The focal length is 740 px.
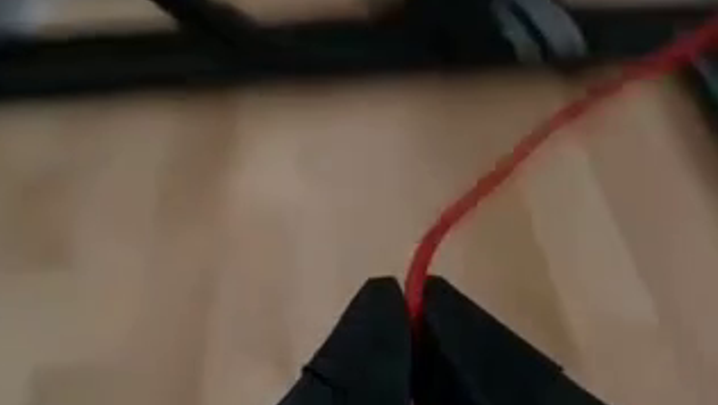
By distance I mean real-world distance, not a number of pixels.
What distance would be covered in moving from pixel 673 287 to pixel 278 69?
0.951ft

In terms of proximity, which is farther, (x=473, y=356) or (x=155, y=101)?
(x=155, y=101)

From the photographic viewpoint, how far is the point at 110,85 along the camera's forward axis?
516 millimetres

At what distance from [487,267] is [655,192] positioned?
0.117 meters

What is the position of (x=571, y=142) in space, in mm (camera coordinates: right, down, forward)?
(132, -38, 462)

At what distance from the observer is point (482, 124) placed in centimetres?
48.0

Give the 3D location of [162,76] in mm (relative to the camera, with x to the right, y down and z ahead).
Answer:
(-138, -89, 513)

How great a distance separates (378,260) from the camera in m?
0.393

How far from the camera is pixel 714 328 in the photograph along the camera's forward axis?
35.4cm

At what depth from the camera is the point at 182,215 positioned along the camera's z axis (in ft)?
1.391

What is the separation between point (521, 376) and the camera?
0.245 feet

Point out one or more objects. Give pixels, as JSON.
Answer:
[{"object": "single red strand", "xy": [603, 89]}]

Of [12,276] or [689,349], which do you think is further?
[12,276]

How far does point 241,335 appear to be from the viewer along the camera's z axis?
1.177 ft

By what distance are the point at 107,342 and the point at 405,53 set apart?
11.09 inches

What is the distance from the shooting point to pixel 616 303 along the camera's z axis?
367mm

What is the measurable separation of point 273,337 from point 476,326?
0.920 ft

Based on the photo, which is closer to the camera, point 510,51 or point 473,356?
point 473,356
